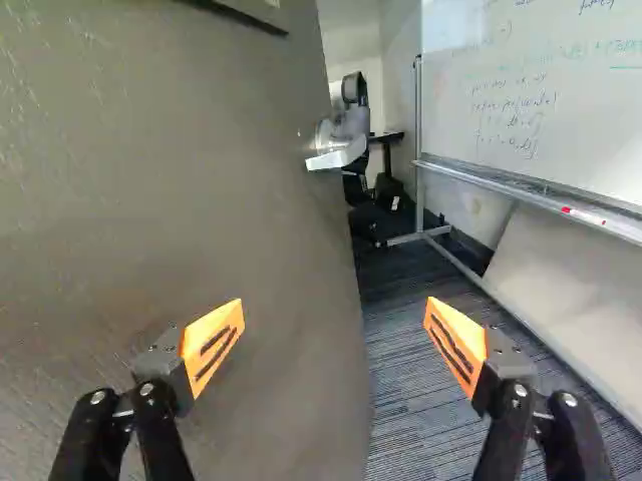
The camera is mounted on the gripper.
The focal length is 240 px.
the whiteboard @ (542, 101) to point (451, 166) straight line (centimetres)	54
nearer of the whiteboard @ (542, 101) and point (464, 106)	whiteboard @ (542, 101)
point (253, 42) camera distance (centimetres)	24
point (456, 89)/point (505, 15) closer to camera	point (505, 15)
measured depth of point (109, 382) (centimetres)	13
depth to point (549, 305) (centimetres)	101
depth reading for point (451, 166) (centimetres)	129
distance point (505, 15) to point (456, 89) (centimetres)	33
